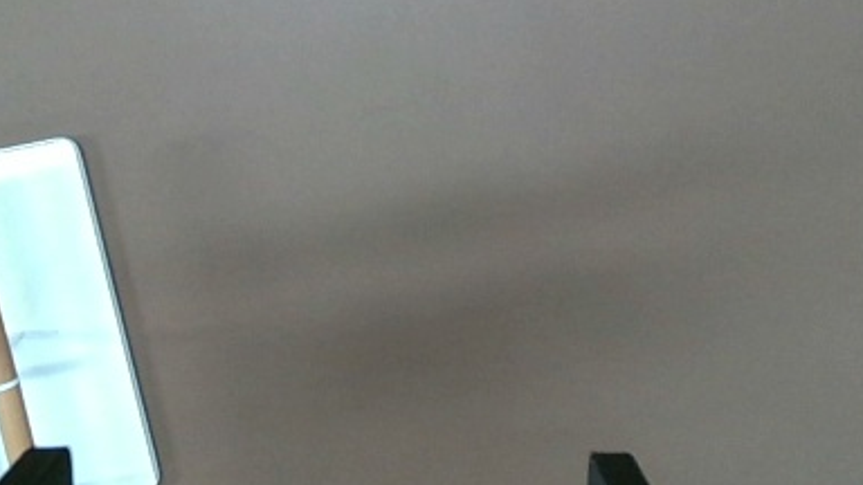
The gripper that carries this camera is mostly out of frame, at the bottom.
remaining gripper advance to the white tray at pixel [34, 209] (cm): 38
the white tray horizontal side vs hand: left
